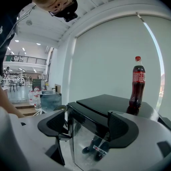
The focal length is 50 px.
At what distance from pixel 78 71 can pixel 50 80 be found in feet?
7.14

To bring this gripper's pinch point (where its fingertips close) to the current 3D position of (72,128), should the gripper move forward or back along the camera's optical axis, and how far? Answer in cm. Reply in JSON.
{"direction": "forward", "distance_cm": 5.9}

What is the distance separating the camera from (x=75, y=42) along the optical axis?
124.1 centimetres

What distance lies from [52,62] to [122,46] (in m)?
3.03

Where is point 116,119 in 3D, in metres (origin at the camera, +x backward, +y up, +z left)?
(-0.053, -0.047, -0.042)

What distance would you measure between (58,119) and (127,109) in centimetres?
18.8

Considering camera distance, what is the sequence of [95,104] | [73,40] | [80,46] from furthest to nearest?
[73,40] → [80,46] → [95,104]

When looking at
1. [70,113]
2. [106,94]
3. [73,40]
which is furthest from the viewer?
[73,40]

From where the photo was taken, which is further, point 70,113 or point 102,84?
point 102,84

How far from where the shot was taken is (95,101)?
238mm

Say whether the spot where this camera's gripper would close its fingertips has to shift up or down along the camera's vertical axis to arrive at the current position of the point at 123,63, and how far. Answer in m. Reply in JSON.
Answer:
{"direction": "up", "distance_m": 0.328}

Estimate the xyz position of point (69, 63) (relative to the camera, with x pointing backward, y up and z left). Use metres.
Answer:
(-1.240, 0.578, 0.435)

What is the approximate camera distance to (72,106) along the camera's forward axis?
12.8 cm

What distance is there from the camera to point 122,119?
46 millimetres

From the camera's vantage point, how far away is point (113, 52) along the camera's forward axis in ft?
1.93

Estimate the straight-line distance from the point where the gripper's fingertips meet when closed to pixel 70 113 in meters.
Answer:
0.05

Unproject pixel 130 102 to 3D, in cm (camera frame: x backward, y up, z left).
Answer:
(-17.2, -7.4, -20.0)

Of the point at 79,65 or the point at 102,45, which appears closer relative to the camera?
the point at 102,45

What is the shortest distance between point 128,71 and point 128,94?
0.27 metres

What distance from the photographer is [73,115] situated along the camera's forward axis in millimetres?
122

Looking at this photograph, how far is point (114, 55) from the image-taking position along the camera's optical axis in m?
0.59

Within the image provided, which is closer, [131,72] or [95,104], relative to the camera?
[95,104]

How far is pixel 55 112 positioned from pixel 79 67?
1097mm

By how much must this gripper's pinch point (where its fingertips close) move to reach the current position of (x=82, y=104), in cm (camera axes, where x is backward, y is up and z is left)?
(-9.2, -2.1, 0.5)

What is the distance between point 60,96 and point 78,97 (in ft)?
1.61

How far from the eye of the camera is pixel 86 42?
0.94 meters

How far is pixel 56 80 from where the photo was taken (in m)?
1.56
